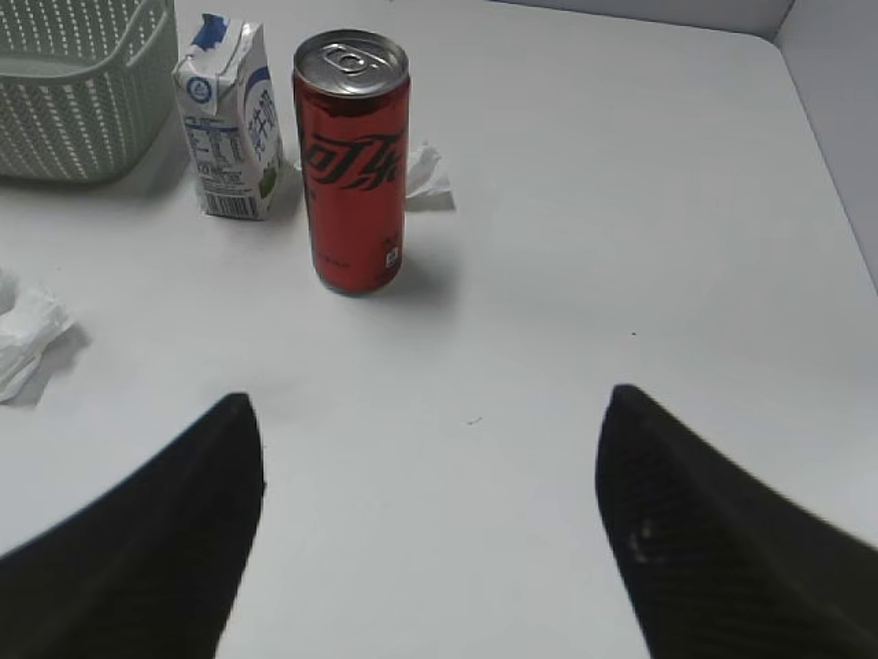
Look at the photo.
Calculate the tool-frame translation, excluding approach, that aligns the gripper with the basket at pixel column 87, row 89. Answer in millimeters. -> You'd move 186 millimeters to the left and 26 millimeters up.
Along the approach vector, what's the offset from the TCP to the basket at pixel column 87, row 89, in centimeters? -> 29.4 centimeters or so.
